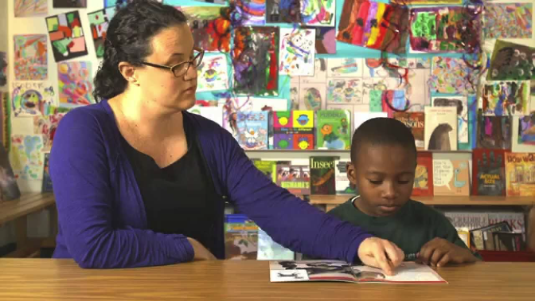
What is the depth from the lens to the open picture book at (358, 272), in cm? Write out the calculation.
Opposite edges: (269, 270), (437, 272)
Real size parallel to the image plane ≈ 34.5 cm
Size in the image = √((437 − 269)² + (272 − 270)²) = 168 px
Focal length ≈ 560 px
Distance from the camera = focal length × real size / size in the image = 560 × 34.5 / 168 = 115.0 cm
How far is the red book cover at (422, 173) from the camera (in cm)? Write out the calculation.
Opposite edges: (422, 150), (422, 196)
Real size parallel to the image plane ≈ 27.2 cm
Size in the image = 196 − 150 = 46 px
Distance from the camera = focal length × real size / size in the image = 560 × 27.2 / 46 = 331.1 cm
